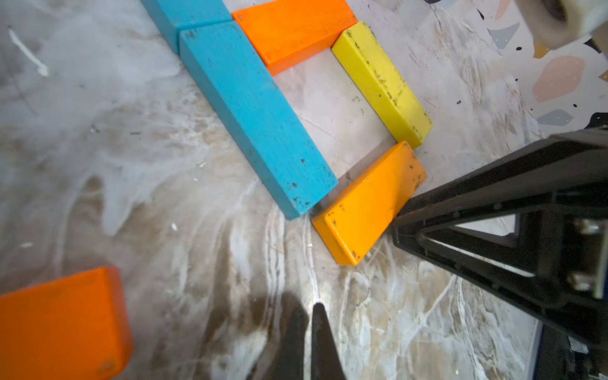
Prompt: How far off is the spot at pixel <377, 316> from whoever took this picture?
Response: 11.9 centimeters

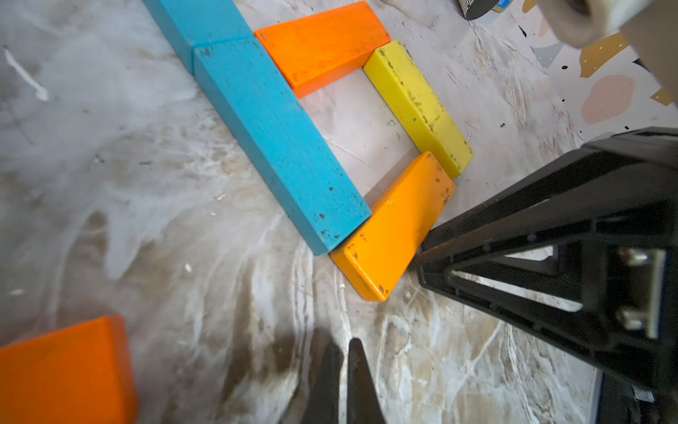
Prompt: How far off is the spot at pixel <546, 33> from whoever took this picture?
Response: 36.4 centimeters

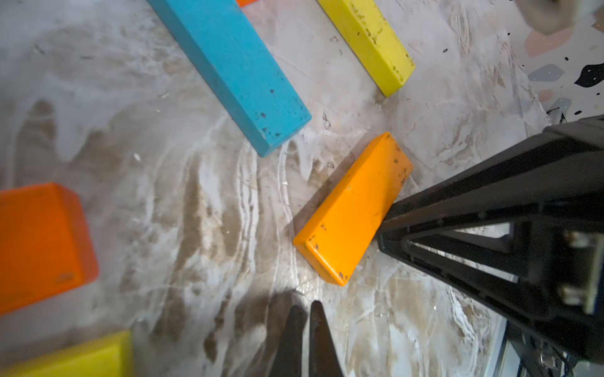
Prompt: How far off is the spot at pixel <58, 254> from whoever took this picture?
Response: 5.7 centimeters

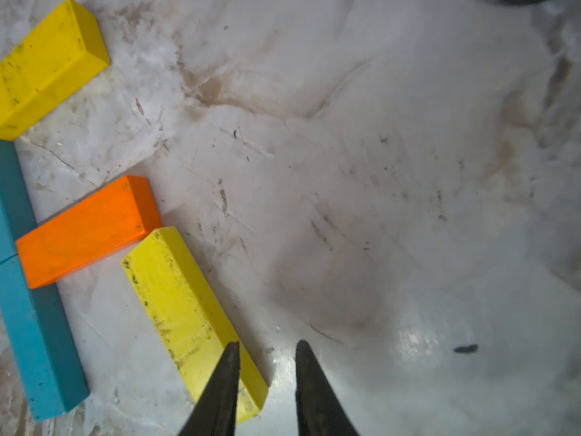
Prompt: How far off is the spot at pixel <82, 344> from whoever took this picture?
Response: 13.8 centimeters

